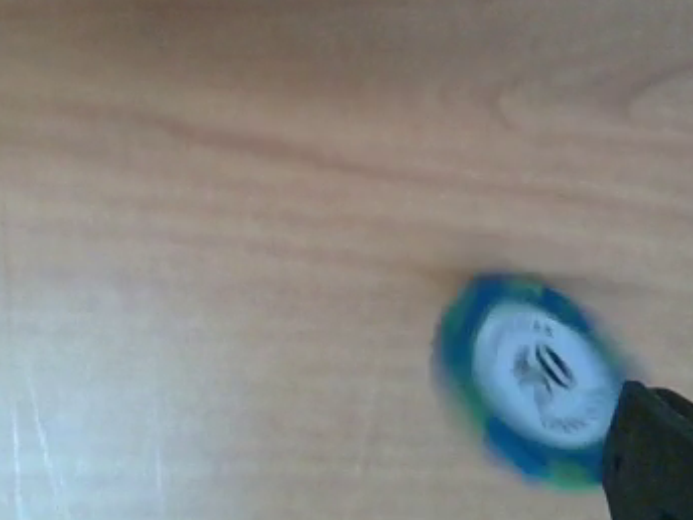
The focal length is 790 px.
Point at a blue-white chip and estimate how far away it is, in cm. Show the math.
Location: (524, 361)
Edges: (482, 435), (592, 325)
Span in the image = sqrt((592 - 482)**2 + (435 - 325)**2) = 156 px
Actual span ~ 3.1 cm
Depth = focal length * actual span / span in the image = 790 * 3.1 / 156 = 15.7 cm
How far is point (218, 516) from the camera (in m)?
0.157
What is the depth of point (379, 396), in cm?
15.5
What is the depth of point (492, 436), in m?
0.159
